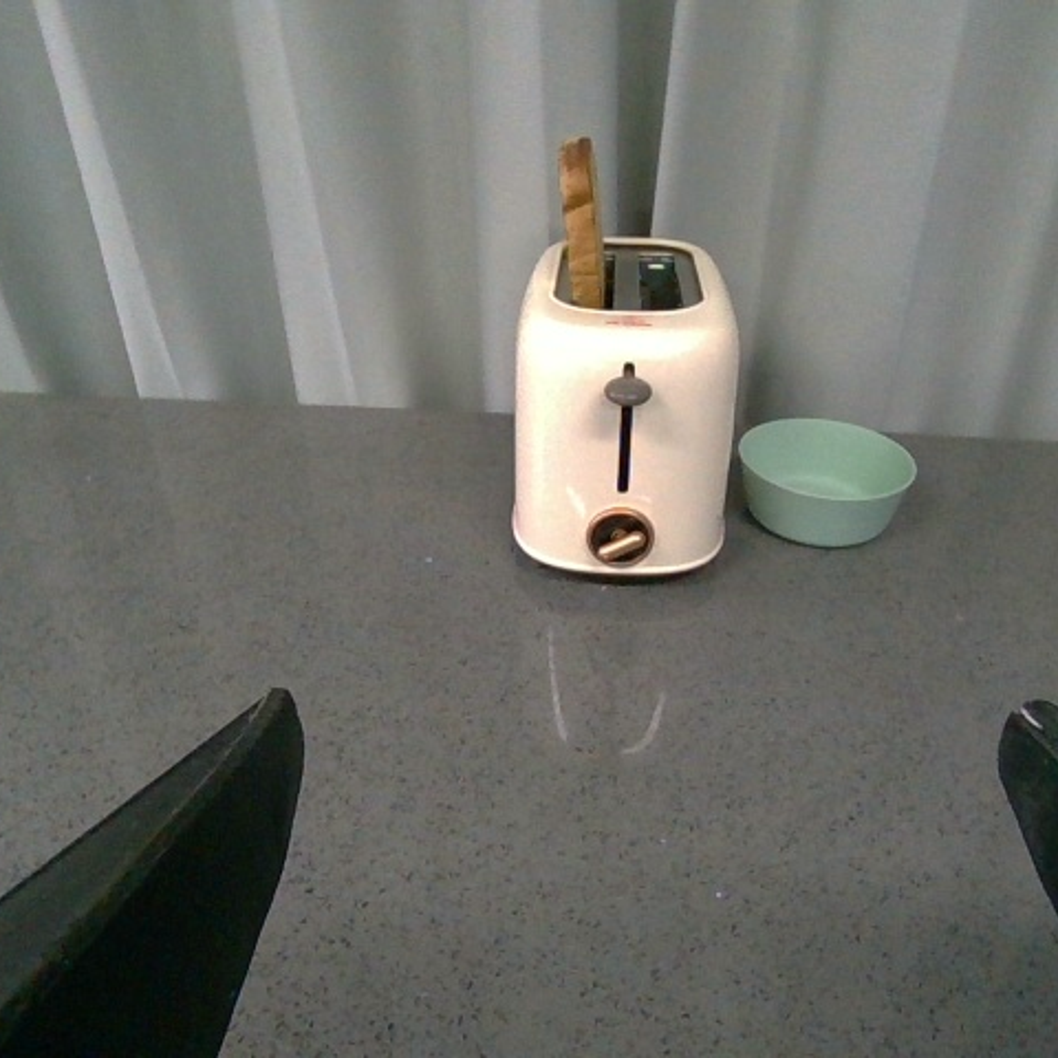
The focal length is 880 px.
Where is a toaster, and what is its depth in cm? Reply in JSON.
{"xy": [627, 384], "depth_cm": 45.9}
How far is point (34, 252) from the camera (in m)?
0.748
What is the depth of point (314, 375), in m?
0.772
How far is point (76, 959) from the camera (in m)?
0.062
